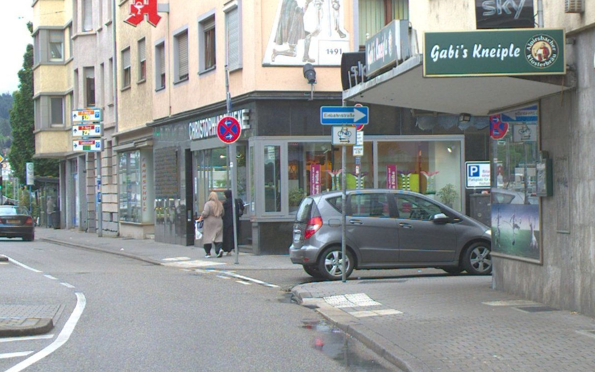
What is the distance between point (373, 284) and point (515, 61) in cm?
915

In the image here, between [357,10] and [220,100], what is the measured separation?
23.3 feet

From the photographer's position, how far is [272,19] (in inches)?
1563

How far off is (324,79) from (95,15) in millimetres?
32348

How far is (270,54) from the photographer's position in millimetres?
39718

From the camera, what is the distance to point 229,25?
4472 centimetres

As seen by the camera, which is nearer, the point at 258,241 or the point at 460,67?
the point at 460,67

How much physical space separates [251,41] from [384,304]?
1942cm

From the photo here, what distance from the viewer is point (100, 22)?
7025 centimetres

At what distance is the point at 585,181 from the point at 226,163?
26.9 meters

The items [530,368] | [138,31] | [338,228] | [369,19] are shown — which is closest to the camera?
[530,368]

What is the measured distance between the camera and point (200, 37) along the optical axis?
49.9m

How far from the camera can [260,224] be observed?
4240 centimetres

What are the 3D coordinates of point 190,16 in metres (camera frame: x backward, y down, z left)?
(-50.41, -5.03, 3.19)

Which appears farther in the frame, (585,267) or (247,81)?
(247,81)

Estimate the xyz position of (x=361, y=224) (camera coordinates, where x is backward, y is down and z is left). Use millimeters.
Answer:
(-29334, 668, -1107)

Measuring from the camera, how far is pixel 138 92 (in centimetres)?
6204

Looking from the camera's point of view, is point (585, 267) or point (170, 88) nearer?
point (585, 267)

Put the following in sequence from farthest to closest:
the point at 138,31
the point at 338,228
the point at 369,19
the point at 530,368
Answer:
the point at 138,31, the point at 369,19, the point at 338,228, the point at 530,368

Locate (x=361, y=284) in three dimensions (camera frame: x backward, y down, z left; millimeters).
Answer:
(-27572, 1598, -1054)

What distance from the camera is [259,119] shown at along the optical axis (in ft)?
133

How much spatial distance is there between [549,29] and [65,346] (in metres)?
6.99

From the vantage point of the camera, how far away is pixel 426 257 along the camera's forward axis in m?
29.6
